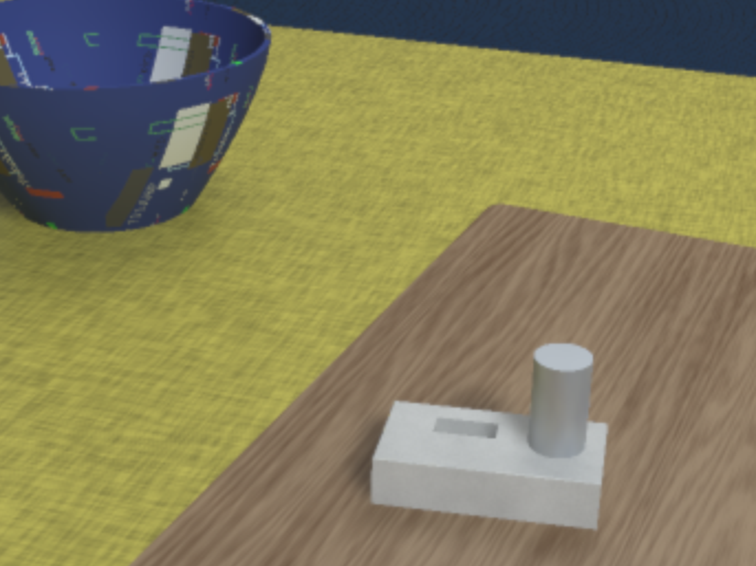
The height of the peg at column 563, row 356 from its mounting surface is 1.3in.
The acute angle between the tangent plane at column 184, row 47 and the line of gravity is 22 deg.
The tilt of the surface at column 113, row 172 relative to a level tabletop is 62 deg.
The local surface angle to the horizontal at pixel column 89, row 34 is 69 deg.
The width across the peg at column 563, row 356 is 0.8in.
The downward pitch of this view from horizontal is 25 deg.
